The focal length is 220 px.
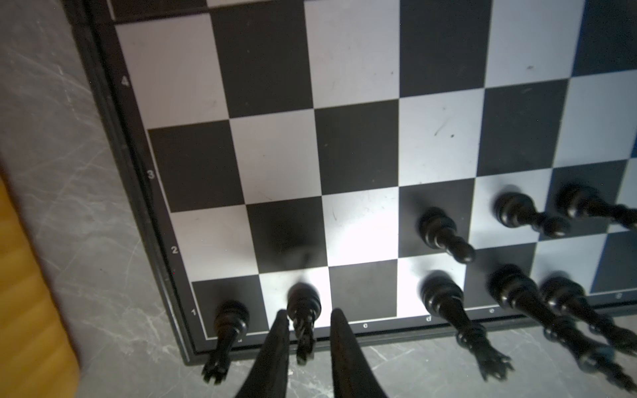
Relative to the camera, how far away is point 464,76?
9.2cm

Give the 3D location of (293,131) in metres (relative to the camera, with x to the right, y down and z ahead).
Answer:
(-0.007, -0.025, 0.096)

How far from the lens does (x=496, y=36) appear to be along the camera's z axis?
0.289 feet

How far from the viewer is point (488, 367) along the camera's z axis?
3.28 inches

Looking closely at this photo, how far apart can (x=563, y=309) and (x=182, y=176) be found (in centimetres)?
19.6

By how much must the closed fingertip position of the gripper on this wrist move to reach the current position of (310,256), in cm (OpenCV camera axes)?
(0.0, -2.2, 1.8)

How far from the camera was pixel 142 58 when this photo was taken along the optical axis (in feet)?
0.286

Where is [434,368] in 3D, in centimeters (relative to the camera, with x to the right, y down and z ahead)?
(9.1, 11.9, 16.4)

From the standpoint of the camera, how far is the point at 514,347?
160 mm

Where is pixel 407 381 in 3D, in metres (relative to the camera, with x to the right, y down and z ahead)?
(0.072, 0.130, 0.166)

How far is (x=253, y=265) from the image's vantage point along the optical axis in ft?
0.370

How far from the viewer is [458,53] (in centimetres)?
8.9

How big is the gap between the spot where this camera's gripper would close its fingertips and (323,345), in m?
0.044

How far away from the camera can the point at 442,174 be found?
102 mm

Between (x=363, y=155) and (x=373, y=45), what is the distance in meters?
0.040

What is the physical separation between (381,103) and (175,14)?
0.281 feet

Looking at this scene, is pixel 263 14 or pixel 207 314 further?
pixel 207 314

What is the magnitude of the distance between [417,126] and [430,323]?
103 millimetres

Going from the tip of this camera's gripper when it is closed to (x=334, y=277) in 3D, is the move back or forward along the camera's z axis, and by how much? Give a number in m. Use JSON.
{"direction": "forward", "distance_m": 0.022}

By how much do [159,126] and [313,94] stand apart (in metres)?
0.066

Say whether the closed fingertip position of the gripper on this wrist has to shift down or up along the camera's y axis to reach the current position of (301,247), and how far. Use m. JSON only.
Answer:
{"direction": "up", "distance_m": 0.027}

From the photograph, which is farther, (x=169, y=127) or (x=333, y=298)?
(x=333, y=298)

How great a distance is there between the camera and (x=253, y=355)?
127 millimetres

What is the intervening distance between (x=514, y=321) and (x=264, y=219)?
149 mm

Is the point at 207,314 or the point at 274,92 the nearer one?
the point at 274,92
